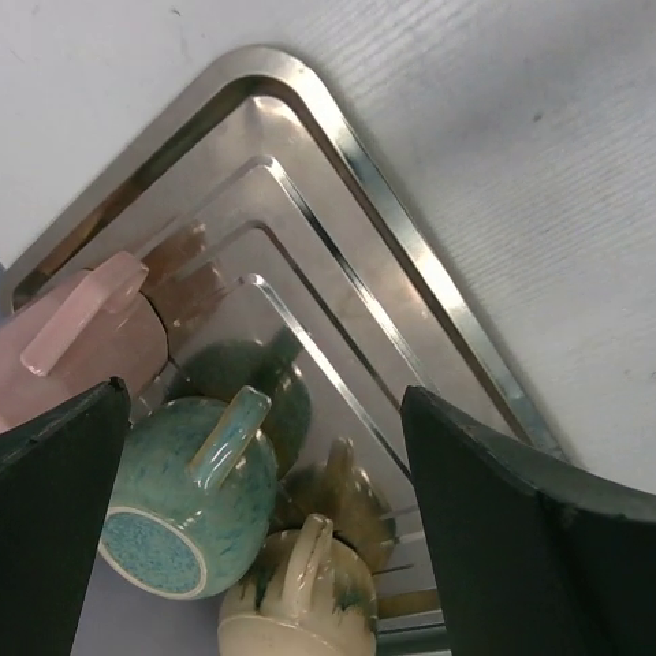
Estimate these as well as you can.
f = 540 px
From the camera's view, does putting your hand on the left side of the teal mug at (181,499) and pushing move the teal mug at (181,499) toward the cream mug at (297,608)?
yes

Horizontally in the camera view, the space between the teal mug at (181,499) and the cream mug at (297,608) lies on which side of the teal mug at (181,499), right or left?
right

